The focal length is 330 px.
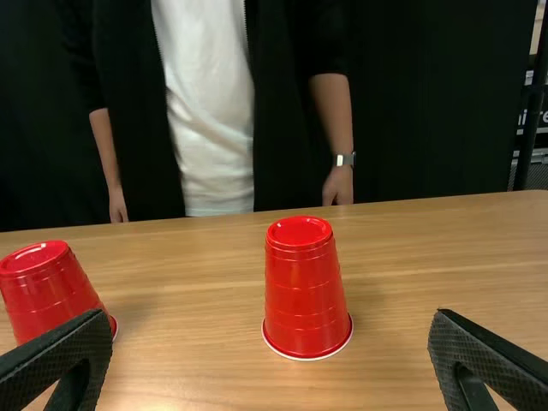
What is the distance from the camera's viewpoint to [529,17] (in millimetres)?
682

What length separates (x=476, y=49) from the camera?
2.303ft

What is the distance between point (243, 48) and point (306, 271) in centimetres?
46.6

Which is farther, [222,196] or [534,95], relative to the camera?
[534,95]

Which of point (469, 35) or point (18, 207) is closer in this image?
point (469, 35)

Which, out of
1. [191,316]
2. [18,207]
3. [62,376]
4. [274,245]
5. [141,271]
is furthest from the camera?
[18,207]

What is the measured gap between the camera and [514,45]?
0.701m

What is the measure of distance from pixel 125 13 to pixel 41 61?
31.5 centimetres

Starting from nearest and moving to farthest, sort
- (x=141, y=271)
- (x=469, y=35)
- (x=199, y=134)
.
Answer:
(x=141, y=271), (x=199, y=134), (x=469, y=35)

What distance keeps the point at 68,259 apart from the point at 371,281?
0.337 metres

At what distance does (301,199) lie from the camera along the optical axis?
2.212 feet

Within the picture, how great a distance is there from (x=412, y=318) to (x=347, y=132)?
406 millimetres

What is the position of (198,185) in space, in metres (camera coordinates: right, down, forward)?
(-0.144, -0.044, 0.685)

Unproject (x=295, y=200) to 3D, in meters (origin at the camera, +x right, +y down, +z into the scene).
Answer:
(0.055, -0.013, 0.673)

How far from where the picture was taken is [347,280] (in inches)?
16.51

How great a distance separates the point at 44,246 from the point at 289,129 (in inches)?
17.11

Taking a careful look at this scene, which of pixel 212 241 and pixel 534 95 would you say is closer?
pixel 212 241

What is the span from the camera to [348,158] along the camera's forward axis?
663 millimetres

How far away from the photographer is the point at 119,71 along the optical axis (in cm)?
60.0

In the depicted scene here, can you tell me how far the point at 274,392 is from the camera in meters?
0.285

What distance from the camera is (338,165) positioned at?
664 millimetres

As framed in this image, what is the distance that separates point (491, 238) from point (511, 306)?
151 mm

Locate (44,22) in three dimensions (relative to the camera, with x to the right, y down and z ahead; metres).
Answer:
(-0.485, -0.400, 0.713)
